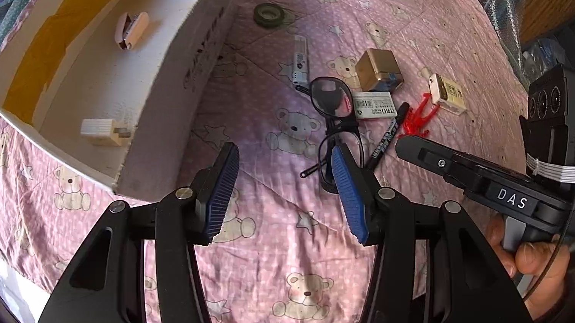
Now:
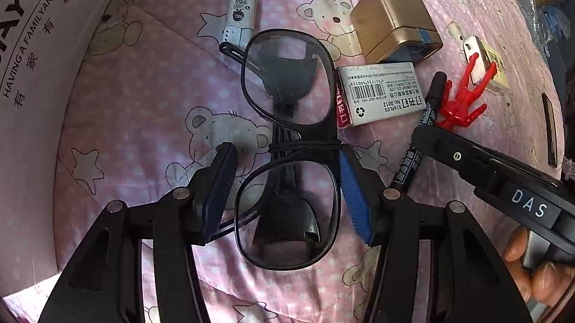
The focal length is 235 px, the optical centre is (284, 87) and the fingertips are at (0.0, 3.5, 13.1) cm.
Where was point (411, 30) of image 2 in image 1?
[384, 73]
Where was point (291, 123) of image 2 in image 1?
[335, 116]
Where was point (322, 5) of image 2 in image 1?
[340, 61]
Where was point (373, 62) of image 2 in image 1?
[366, 90]
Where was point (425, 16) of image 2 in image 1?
[395, 66]
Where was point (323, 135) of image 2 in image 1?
[350, 120]
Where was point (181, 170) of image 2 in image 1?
[274, 136]
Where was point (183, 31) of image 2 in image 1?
[270, 71]
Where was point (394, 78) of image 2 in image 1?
[378, 99]
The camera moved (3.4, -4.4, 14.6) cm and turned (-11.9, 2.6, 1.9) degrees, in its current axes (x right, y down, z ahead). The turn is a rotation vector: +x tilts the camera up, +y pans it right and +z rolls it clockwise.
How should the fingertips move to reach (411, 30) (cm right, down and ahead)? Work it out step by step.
Same point in image 1: (384, 73)
Lens distortion: large, but it has little effect on this depth
Without the rotation = (384, 73) rotated by (11.9, -2.6, -1.9) degrees = (374, 20)
Shift in x = 374 − 411 = -37 px
Pixels from centre = 374 − 284 = 90 px
Depth = (focal length × move right − pixels from centre × move ahead) ÷ shift = (235 × 3.4 − 90 × 14.6) ÷ (-37) = (799 − 1314) ÷ (-37) = -515 ÷ (-37) = 13.9 cm
Right of the camera ≈ 8.7 cm
Down from the camera ≈ -3.8 cm
Offset = (right, down, depth) − fingertips = (8.7, -3.8, 13.9) − (0.0, 3.5, 13.1) = (8.7, -7.3, 0.8) cm
Is that point where the fingertips would close? no
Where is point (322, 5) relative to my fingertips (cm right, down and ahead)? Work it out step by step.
Same point in image 1: (340, 61)
Lens distortion: small
Without the rotation = (340, 61) rotated by (11.9, -2.6, -1.9) degrees = (329, 8)
Shift in x = 329 − 322 = 7 px, too small to triangulate
Estimated depth ≈ 17.6 cm
Right of the camera ≈ 3.0 cm
Down from the camera ≈ -6.5 cm
Offset = (right, down, depth) − fingertips = (3.0, -6.5, 17.6) − (0.0, 3.5, 13.1) = (3.0, -10.0, 4.5) cm
Is that point where the fingertips would close? no
